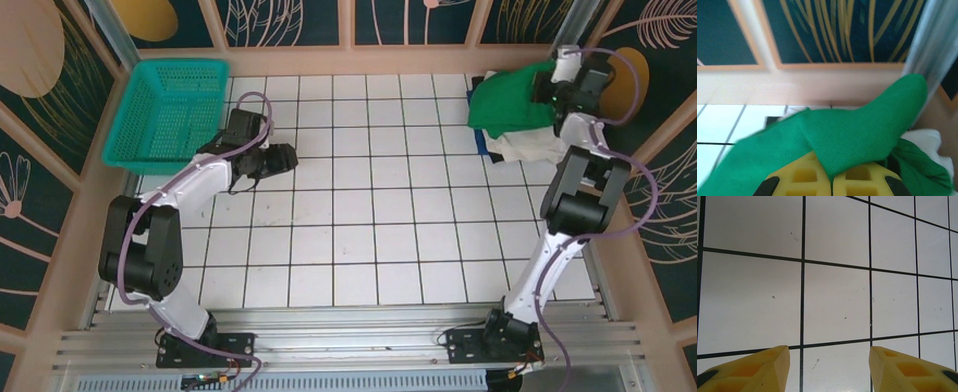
distance from point x=878, y=156 to the metal post at x=935, y=52 in centimeters? -> roughly 20.1 cm
What's farther from the viewpoint: the metal post at x=935, y=52 or point x=805, y=47? -> point x=805, y=47
depth of point x=727, y=93
[centimeters] -> roughly 34.5 cm
How far apart, point to point, are point x=855, y=79 and point x=727, y=93 in centimeters? -> roughly 27.1 cm
Please estimate how far point x=879, y=141 lies from point x=776, y=51. [centimeters] -> roughly 23.7 cm
